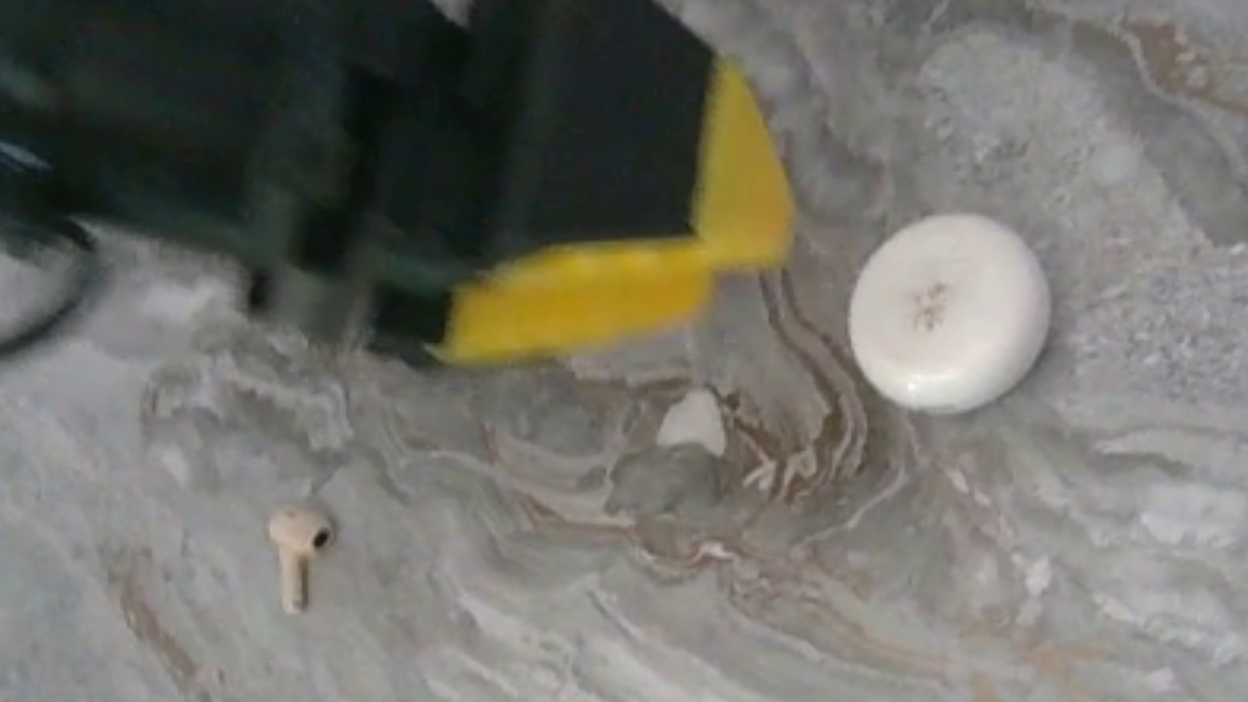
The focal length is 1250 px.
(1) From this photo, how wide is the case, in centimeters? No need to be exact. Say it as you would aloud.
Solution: Five centimetres
